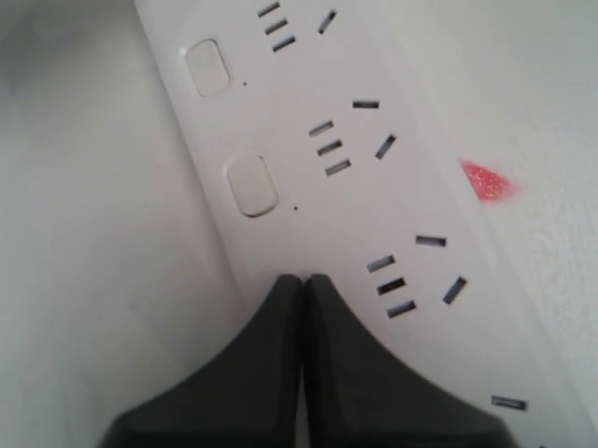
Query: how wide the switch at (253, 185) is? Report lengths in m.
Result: 0.012 m.
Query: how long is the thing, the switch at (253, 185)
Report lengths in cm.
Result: 1.8 cm.
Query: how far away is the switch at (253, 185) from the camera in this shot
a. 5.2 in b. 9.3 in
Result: a.
